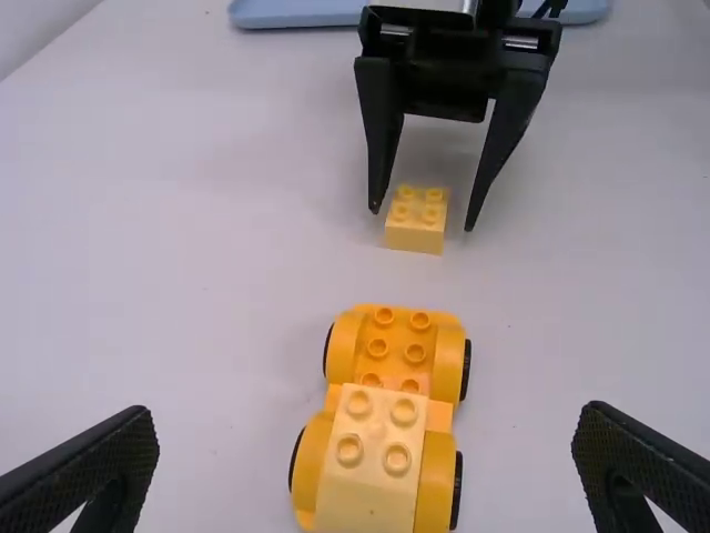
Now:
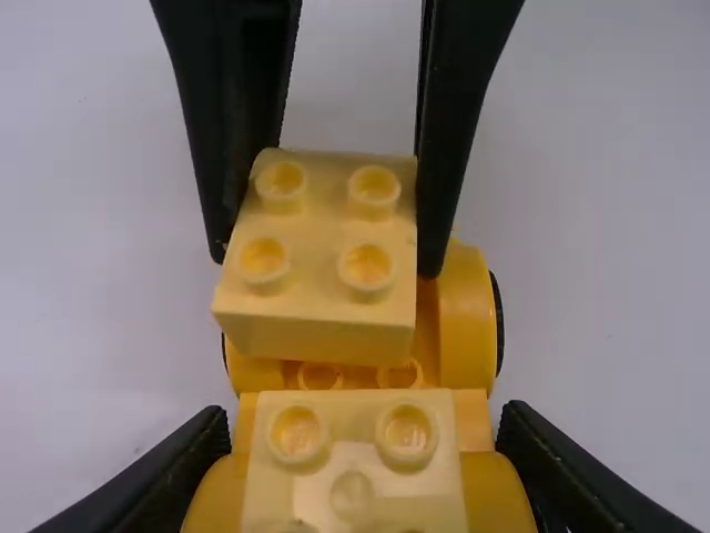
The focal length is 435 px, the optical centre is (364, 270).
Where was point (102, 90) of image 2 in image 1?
[276, 176]
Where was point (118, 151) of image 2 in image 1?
[288, 222]
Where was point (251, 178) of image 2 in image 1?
moved
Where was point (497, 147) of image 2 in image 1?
[533, 249]
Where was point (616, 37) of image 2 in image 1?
[634, 172]
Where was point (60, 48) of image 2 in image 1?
[247, 141]
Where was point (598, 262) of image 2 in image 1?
[585, 335]
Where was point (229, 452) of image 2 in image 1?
on the gripper
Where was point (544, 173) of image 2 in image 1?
[561, 271]
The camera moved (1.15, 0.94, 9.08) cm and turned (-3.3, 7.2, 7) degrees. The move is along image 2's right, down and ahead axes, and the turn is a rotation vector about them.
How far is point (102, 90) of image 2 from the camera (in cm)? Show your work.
Match in image 1: (276, 176)
Lens distortion: small
Without the rotation = (276, 176) rotated by (3.3, -7.2, -7) degrees = (203, 161)
Disparity in x = 203 - 102 = 101 px
Pixels from centre = 203 - 364 = -161 px
Depth = (focal length × move right - pixels from centre × move ahead) / disparity = (435 × 1.15 - (-161) × 9.08) / 101 = (500.25 - (-1461.88)) / 101 = 1962.13 / 101 = 19.4 cm
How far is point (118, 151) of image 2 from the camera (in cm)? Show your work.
Match in image 1: (288, 222)
Lens distortion: small
Without the rotation = (288, 222) rotated by (3.3, -7.2, -7) degrees = (222, 208)
Disparity in x = 222 - 118 = 104 px
Pixels from centre = 222 - 364 = -142 px
Depth = (focal length × move right - pixels from centre × move ahead) / disparity = (435 × 1.15 - (-142) × 9.08) / 104 = (500.25 - (-1289.36)) / 104 = 1789.61 / 104 = 17.2 cm
